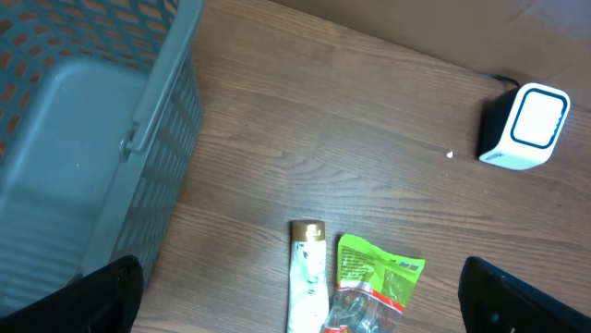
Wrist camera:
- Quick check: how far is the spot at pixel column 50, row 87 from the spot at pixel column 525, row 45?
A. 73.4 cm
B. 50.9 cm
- A
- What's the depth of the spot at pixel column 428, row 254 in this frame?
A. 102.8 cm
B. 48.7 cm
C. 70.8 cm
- B
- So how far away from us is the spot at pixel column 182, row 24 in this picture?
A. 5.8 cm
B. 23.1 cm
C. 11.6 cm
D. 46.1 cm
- B
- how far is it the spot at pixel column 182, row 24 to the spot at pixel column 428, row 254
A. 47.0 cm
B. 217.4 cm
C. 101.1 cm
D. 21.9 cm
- A
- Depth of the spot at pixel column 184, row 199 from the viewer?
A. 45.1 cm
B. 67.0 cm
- A
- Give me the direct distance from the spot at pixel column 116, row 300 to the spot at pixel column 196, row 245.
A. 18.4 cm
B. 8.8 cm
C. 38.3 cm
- C
